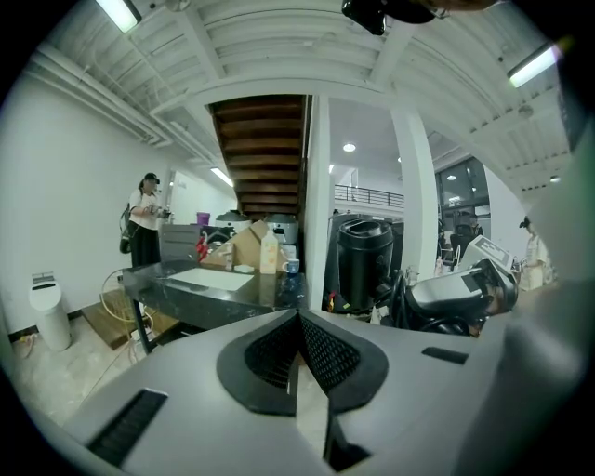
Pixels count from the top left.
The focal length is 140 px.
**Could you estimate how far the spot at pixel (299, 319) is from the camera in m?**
From the viewpoint of this photo, the spot at pixel (299, 319) is 0.10 m away.

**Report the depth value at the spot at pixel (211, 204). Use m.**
In camera coordinates, the spot at pixel (211, 204) has a depth of 3.55 m.

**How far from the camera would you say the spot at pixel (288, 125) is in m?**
Along the camera's viewing axis, the spot at pixel (288, 125) is 1.59 m out.

